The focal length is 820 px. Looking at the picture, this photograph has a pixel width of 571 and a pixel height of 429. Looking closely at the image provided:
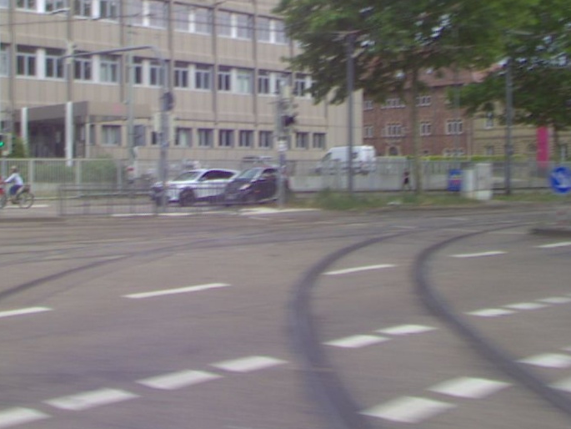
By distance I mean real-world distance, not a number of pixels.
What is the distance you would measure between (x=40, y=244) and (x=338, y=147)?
6482cm

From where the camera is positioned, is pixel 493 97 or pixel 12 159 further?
pixel 493 97

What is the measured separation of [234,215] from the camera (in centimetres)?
2650

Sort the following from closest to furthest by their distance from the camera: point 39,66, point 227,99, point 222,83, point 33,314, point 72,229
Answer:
1. point 33,314
2. point 72,229
3. point 39,66
4. point 227,99
5. point 222,83

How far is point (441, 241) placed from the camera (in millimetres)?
17984

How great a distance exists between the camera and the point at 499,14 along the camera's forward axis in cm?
3069

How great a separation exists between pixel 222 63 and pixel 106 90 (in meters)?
12.0

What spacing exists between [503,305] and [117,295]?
4449mm

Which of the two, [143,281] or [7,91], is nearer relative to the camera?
[143,281]

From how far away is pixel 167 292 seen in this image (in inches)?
391

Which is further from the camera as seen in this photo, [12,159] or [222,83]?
[222,83]

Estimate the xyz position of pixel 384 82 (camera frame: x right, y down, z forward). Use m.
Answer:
(4.40, -5.76, 37.47)

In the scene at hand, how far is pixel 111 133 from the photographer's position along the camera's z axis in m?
62.0

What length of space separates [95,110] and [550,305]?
4262cm

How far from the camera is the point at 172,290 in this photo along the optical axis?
400 inches

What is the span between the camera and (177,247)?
1624cm

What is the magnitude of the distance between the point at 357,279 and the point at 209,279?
2.04 m

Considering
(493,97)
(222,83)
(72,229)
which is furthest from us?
(222,83)

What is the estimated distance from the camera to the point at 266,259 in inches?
552

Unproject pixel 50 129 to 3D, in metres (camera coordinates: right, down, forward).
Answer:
(-18.20, -6.24, 61.41)

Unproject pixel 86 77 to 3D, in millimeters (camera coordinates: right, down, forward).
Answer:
(-15068, -9913, 60118)

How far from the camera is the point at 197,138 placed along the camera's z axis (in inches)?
2662

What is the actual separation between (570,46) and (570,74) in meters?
3.86
